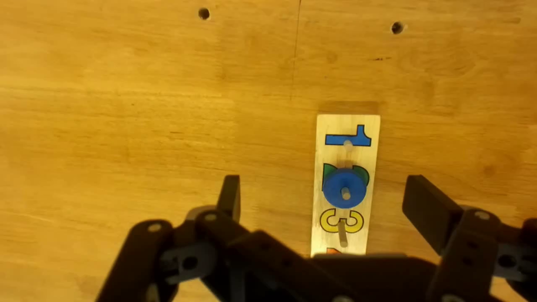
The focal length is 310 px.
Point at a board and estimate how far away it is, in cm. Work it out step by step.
Pixel: (347, 131)
Edge pixels: (314, 184), (373, 187)
Span in the image = √((373 − 314)² + (187 − 184)²) = 59 px
True span ≈ 5.5 cm
Distance from the camera = focal length × true span / span in the image = 310 × 5.5 / 59 = 28.9 cm
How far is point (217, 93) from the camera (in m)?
0.288
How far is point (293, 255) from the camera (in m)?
0.087
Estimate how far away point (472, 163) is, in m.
0.276
